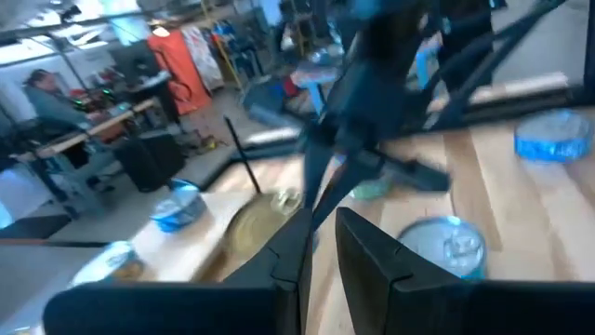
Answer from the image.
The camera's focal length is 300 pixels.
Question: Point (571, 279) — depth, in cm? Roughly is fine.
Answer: about 26 cm

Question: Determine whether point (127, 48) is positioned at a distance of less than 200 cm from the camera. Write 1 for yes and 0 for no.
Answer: 0

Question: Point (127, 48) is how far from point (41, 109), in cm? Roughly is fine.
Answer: about 126 cm

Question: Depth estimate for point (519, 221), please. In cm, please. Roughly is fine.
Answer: about 33 cm

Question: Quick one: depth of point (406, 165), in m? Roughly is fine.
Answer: about 0.24 m

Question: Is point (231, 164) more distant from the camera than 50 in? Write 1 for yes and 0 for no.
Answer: 0

